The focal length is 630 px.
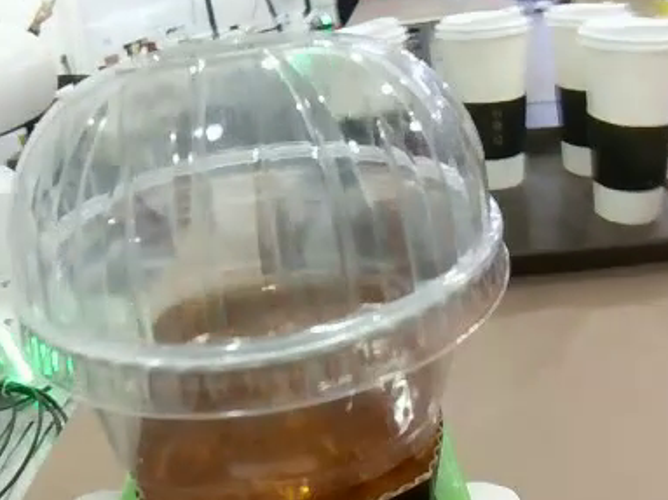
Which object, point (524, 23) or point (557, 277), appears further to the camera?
point (524, 23)

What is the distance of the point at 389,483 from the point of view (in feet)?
0.325

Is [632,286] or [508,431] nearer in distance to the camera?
[508,431]

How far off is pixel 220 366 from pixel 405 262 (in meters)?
0.028

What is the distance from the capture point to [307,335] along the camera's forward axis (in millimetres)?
80

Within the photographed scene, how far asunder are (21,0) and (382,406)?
10.681 ft

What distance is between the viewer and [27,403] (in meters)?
0.638

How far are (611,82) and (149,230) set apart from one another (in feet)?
1.519

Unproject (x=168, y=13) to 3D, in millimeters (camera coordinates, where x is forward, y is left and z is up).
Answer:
(2303, 640, 933)

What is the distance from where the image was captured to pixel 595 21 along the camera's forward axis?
46.8cm

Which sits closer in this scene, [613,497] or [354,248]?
[354,248]

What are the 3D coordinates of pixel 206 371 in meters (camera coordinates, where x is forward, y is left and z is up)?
(0.077, 0.016, -0.015)

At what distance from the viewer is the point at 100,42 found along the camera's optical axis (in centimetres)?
208.3

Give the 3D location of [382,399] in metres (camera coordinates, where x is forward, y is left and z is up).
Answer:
(0.092, -0.007, -0.022)

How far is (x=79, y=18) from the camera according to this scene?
2002mm

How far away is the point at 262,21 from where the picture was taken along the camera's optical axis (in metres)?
2.602

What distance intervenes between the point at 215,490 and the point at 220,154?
0.172ft

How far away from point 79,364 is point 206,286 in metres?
0.021

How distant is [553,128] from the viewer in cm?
68.0

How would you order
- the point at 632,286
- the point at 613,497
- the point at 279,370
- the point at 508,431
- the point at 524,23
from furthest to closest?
the point at 524,23 → the point at 632,286 → the point at 508,431 → the point at 613,497 → the point at 279,370

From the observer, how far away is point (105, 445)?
37.6 cm

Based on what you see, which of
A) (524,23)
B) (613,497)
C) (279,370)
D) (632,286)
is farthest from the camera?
(524,23)

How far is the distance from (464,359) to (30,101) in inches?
20.72
